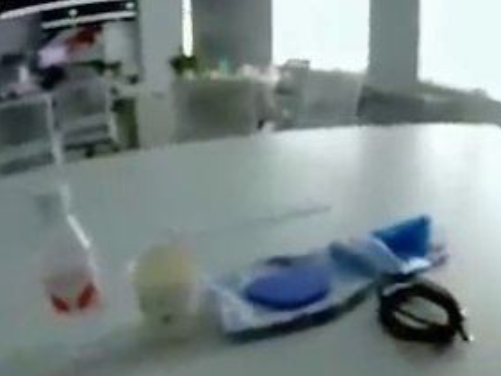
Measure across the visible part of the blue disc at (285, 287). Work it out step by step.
True span ≈ 10.5 cm
Edges: (243, 291), (330, 283)
Span in the image = sqrt((330 - 243)^2 + (291 - 283)^2) = 87 px
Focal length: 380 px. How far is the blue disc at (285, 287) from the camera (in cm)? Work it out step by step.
Depth = focal length * true span / span in the image = 380 * 10.5 / 87 = 45.9 cm
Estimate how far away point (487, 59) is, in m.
1.890
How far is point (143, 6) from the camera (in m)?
4.597
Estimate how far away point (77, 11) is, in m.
5.085
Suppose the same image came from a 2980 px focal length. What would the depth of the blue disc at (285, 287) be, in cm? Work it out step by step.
Depth = focal length * true span / span in the image = 2980 * 10.5 / 87 = 359.7 cm
